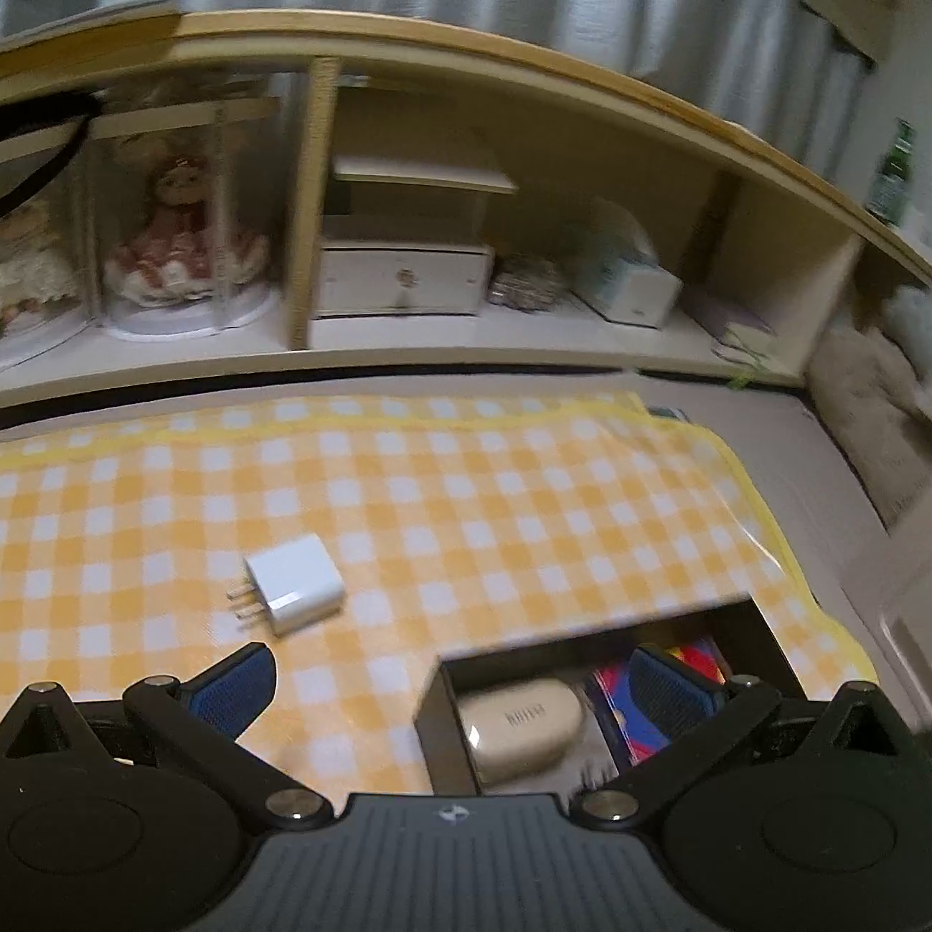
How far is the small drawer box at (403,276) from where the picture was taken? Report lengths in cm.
47.5
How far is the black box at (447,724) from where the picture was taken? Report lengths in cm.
20.9
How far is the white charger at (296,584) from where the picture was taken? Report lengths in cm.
26.6
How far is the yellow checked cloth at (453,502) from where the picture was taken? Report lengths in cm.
35.4
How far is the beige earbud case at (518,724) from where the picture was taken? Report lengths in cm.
23.3
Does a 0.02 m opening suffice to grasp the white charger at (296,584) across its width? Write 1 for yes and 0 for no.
0
